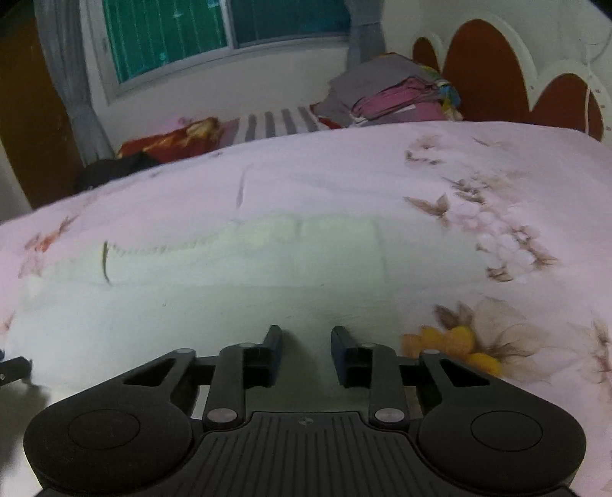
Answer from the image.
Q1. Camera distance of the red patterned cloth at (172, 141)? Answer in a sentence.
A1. The camera sees the red patterned cloth at (172, 141) at a depth of 108.0 cm.

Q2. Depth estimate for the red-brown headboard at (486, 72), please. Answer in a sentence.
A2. In camera coordinates, the red-brown headboard at (486, 72) has a depth of 81.6 cm.

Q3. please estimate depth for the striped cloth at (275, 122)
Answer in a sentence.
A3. Looking through the camera, the striped cloth at (275, 122) is about 135.1 cm away.

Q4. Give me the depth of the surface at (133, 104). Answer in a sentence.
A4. Looking through the camera, the surface at (133, 104) is about 134.1 cm away.

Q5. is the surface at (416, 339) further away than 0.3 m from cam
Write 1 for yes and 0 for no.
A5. 0

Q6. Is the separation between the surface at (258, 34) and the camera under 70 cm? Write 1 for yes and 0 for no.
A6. 0

